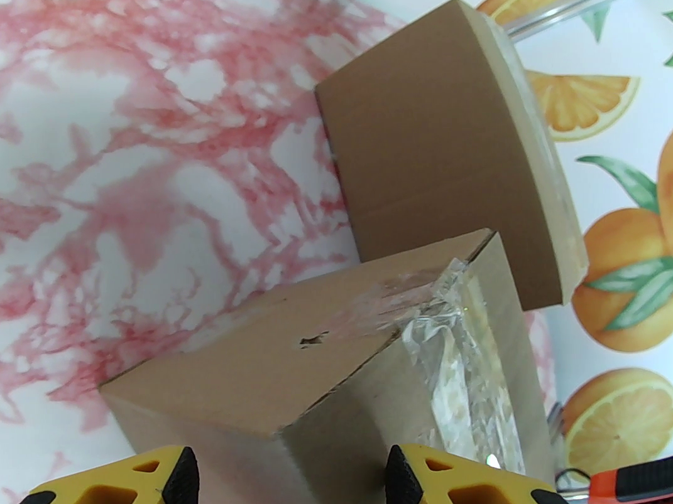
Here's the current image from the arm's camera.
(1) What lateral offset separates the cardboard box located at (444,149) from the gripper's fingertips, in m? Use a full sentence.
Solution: To line the gripper up with the cardboard box located at (444,149), it needs to move 0.124 metres to the right.
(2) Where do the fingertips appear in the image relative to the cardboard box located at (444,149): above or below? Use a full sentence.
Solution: In the image, the fingertips are below the cardboard box located at (444,149).
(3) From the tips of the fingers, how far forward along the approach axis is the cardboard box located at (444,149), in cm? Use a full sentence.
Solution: The remaining forward travel before the fingers are even with the cardboard box located at (444,149) is 21.8 centimetres.
